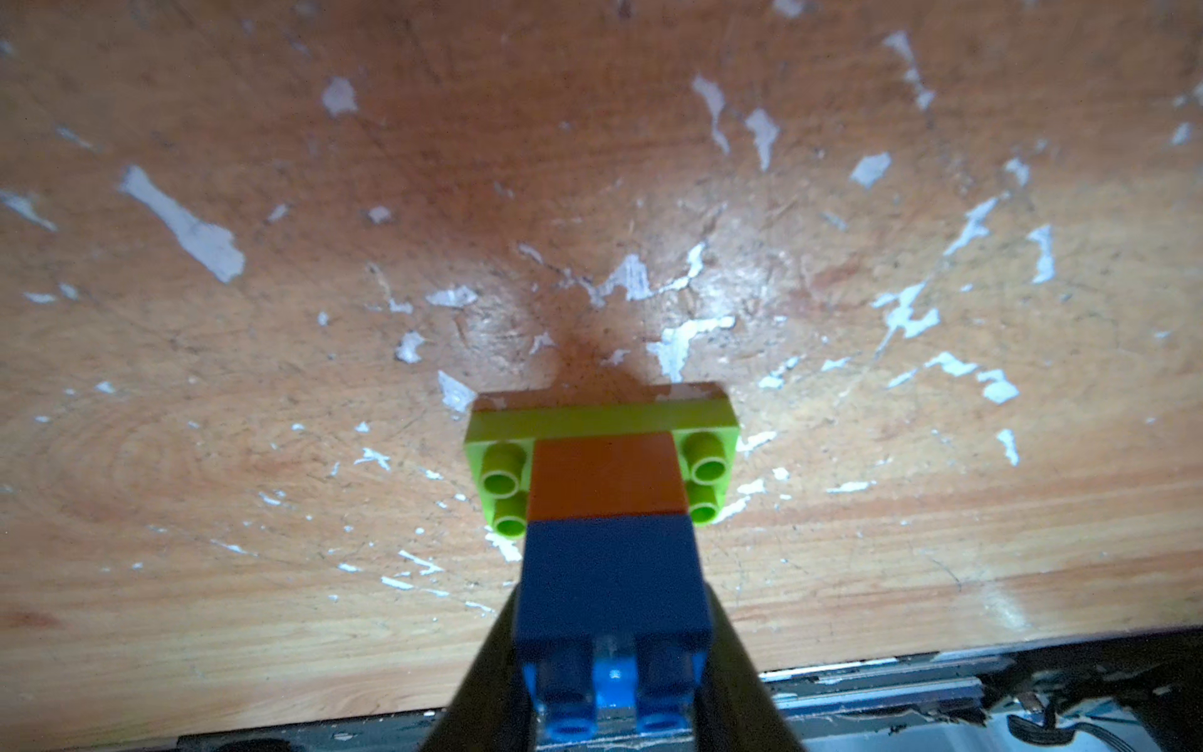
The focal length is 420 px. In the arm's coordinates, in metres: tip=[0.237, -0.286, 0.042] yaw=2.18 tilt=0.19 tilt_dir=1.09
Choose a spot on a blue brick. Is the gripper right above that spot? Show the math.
Blue brick: at (609, 579)
Going straight down, the gripper lands at: (597, 486)
Offset right in the image ≈ -0.001 m
Offset up in the image ≈ 0.027 m, after correcting for the viewing angle (in raw pixels, the point is below the landing spot)
Image right, in the arm's axes = (cos(yaw), sin(yaw)) = (cos(2.18), sin(2.18)) = (-0.572, 0.820)
Image up, in the arm's axes = (-sin(yaw), cos(yaw)) = (-0.820, -0.572)
Move = offset right * image right + offset up * image up = -0.001 * (-0.572, 0.820) + 0.027 * (-0.820, -0.572) = (-0.022, -0.016) m
Goal = tip + move = (0.237, -0.286) + (-0.022, -0.016) = (0.215, -0.302) m
Length of the move = sqrt((-0.022)^2 + (-0.016)^2) = 0.027 m
Lined up (within 0.02 m)? 0.027 >= 0.02, so no
